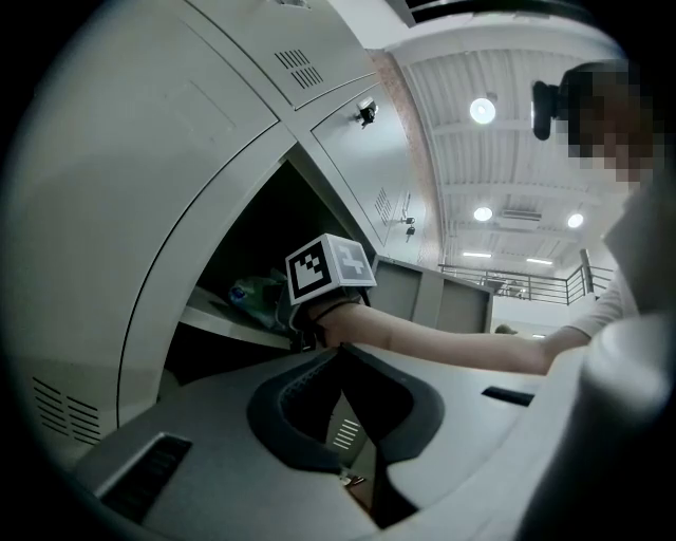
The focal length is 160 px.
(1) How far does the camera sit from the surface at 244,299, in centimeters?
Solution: Approximately 25.1 cm
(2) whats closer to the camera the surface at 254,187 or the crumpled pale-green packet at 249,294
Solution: The surface at 254,187
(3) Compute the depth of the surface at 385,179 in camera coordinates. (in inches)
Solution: Approximately 12.8 in
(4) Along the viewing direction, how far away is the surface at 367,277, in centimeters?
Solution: Approximately 17.9 cm
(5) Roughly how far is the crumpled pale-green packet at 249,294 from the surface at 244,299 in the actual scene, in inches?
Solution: Approximately 0.5 in
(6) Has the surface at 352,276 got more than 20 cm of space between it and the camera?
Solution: No
